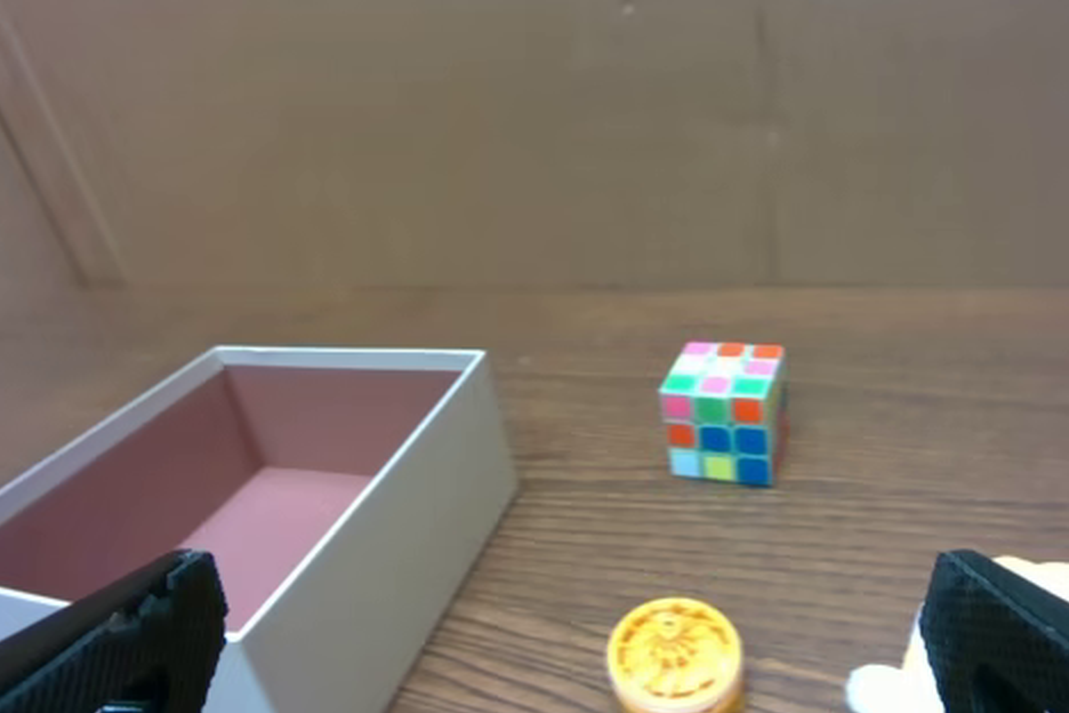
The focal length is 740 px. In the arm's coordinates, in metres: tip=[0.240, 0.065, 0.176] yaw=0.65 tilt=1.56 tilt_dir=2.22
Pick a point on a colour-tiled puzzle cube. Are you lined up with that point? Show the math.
Colour-tiled puzzle cube: pixel (725, 419)
Going straight down, the gripper lands: below the image
Offset right in the image ≈ 0.059 m
Offset up in the image ≈ 0.254 m
Image right, in the arm's axes = (cos(yaw), sin(yaw)) = (cos(0.65), sin(0.65)) = (0.796, 0.605)
Image up, in the arm's axes = (-sin(yaw), cos(yaw)) = (-0.605, 0.796)
Move = offset right × image right + offset up × image up = 0.059 × (0.796, 0.605) + 0.254 × (-0.605, 0.796) = (-0.107, 0.238) m
New position = tip + move = (0.240, 0.065) + (-0.107, 0.238) = (0.133, 0.303) m
Length of the move = √((-0.107)² + 0.238²) = 0.261 m
Lined up (within 0.02 m)? 0.261 ≥ 0.02, so no
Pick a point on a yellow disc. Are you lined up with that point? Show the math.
Yellow disc: pixel (674, 647)
Going straight down, the gripper lands: below the image
Offset right in the image ≈ 0.016 m
Offset up in the image ≈ 0.131 m
Image right, in the arm's axes = (cos(yaw), sin(yaw)) = (cos(0.65), sin(0.65)) = (0.796, 0.605)
Image up, in the arm's axes = (-sin(yaw), cos(yaw)) = (-0.605, 0.796)
Move = offset right × image right + offset up × image up = 0.016 × (0.796, 0.605) + 0.131 × (-0.605, 0.796) = (-0.067, 0.114) m
New position = tip + move = (0.240, 0.065) + (-0.067, 0.114) = (0.173, 0.179) m
Length of the move = √((-0.067)² + 0.114²) = 0.132 m
Lined up (within 0.02 m)? 0.132 ≥ 0.02, so no
